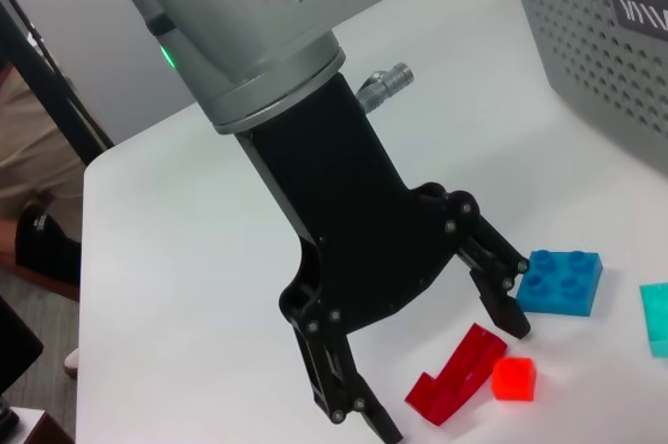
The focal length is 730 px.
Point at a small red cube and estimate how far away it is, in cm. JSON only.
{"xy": [512, 378], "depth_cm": 31.0}
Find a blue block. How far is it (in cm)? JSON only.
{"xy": [559, 282], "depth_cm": 33.5}
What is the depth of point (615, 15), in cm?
33.1
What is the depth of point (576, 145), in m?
0.422
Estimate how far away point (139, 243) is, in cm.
55.1
